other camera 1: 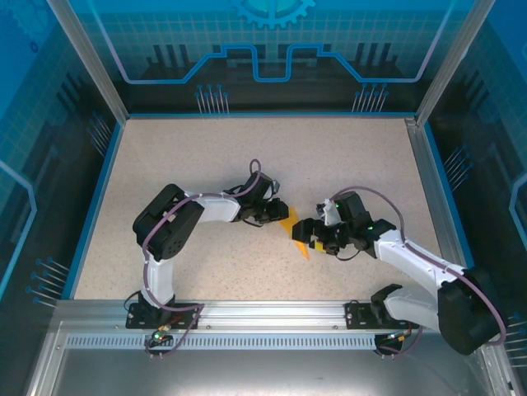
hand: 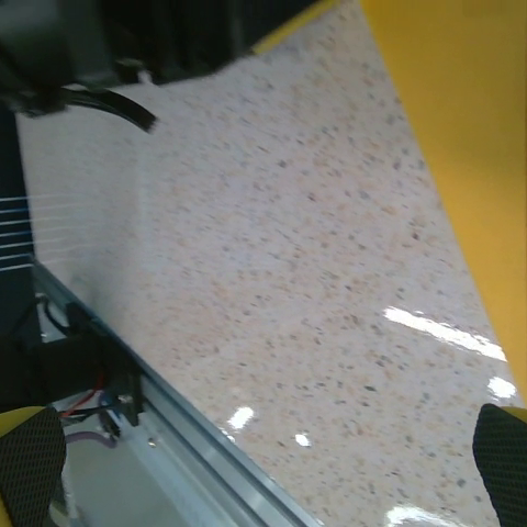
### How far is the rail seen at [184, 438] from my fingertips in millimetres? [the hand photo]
About 293 mm.

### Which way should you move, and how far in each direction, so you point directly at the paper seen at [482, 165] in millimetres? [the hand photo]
68 mm right, then 42 mm up.

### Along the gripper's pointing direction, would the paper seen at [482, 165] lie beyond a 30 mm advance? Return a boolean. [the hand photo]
True

